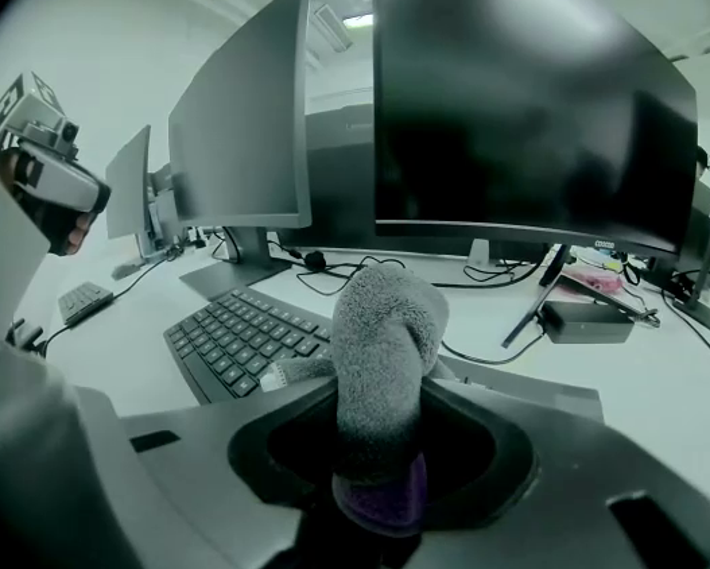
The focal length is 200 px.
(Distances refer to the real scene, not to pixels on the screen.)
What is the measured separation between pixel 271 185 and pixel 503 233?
27.2 cm

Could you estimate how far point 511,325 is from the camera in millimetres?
201

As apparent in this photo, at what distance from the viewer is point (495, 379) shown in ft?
0.380

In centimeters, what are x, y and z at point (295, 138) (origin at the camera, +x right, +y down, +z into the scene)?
(-6.6, -15.3, 18.7)

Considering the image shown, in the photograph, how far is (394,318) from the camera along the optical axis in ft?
0.283

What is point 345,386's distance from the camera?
80 mm

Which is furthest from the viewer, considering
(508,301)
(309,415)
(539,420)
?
(508,301)

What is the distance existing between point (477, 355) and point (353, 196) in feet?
1.322

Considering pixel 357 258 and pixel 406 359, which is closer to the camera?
pixel 406 359

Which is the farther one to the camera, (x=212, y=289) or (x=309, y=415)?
(x=212, y=289)

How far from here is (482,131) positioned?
0.462 ft

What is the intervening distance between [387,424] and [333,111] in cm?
80.1

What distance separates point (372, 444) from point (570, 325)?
238 mm

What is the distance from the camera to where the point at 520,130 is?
129 millimetres

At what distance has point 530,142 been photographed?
132 millimetres

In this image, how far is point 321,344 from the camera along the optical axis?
0.574 ft

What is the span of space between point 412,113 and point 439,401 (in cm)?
21.8

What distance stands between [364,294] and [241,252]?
442 mm

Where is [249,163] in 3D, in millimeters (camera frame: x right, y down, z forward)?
(-142, -156, 234)

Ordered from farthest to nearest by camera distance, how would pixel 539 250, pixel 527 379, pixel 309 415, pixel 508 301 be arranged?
pixel 539 250, pixel 508 301, pixel 527 379, pixel 309 415

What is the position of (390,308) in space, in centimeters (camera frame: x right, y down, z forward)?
(1.5, 1.0, 8.8)

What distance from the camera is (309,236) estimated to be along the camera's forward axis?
534 mm
